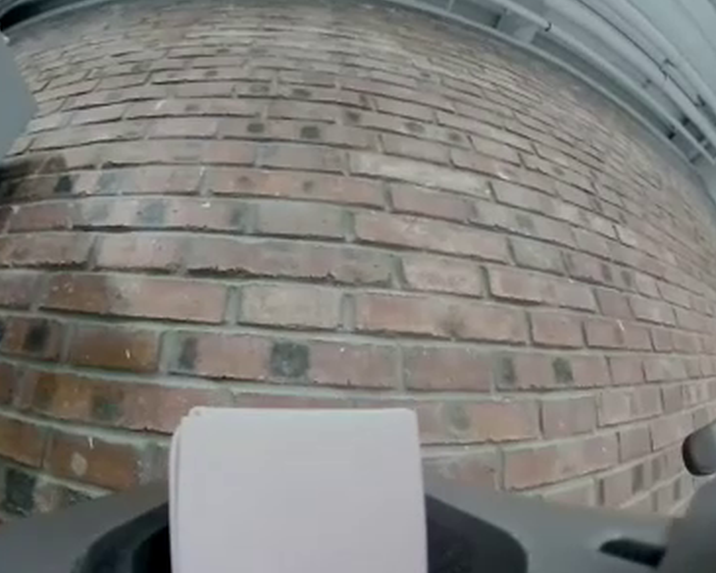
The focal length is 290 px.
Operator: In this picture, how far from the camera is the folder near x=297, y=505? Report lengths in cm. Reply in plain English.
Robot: Depth: 6.4 cm.
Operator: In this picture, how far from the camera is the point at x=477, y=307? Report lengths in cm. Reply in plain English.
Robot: Depth: 37.1 cm.
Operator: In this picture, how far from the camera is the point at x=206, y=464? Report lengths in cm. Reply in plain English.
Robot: Depth: 6.1 cm.
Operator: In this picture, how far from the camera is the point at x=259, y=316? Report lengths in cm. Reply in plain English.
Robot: Depth: 29.0 cm.
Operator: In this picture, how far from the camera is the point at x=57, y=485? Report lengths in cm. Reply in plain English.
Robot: Depth: 15.2 cm.
